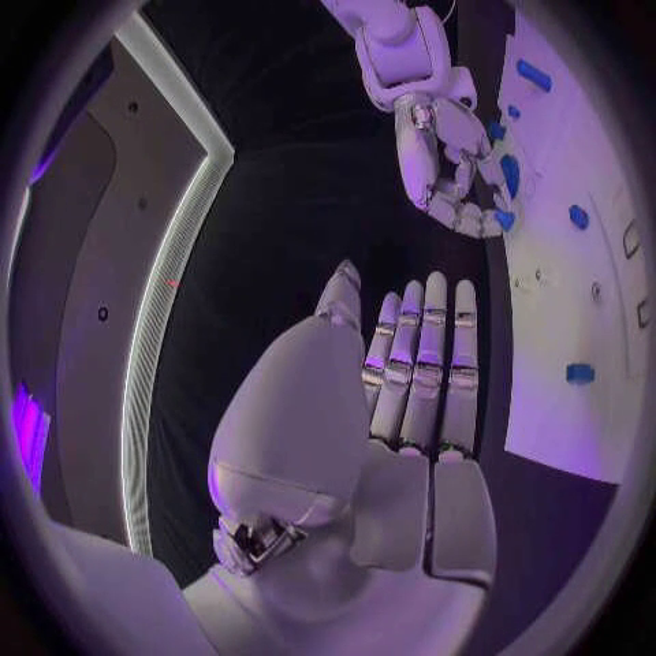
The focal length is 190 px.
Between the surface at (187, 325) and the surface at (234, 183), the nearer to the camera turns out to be the surface at (187, 325).
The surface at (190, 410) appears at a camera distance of 604 mm.
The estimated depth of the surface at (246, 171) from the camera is 834 mm.
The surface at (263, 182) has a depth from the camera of 764 mm.
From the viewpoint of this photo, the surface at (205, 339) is 649 mm away.
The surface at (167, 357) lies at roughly 706 mm from the camera.
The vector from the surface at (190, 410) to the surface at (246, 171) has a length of 996 mm.
